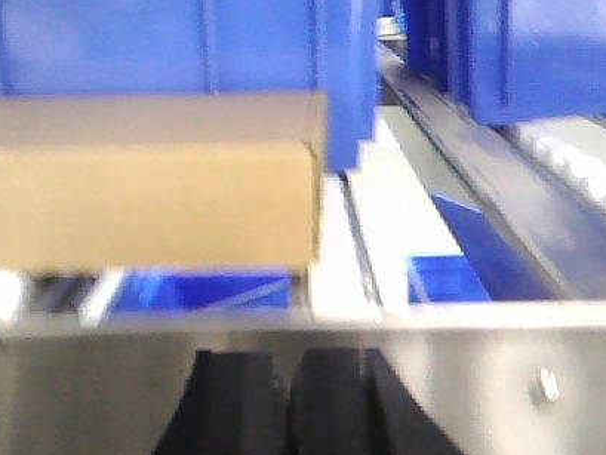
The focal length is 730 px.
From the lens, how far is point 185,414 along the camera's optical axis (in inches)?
3.81

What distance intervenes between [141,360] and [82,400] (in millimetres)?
23

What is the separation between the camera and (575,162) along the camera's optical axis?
46.4cm

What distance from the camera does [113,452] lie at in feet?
0.786

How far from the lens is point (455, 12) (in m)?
0.590

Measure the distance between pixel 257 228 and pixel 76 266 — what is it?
7.9 centimetres

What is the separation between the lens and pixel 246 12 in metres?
0.432

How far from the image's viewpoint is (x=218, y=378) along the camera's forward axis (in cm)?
10.3

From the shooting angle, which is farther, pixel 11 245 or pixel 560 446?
pixel 11 245

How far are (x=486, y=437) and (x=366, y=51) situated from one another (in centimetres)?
27.3

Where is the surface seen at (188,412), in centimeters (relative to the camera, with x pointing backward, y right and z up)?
(-9.7, -1.5, -2.4)

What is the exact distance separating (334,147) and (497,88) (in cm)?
22.1

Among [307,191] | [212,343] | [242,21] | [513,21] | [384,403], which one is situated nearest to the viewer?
[384,403]

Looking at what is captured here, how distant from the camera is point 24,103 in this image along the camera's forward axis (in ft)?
1.388

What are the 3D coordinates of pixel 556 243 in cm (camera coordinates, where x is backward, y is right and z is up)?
(-25.2, 8.5, -0.5)

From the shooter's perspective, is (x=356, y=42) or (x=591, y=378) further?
(x=356, y=42)

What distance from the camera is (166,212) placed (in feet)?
0.983
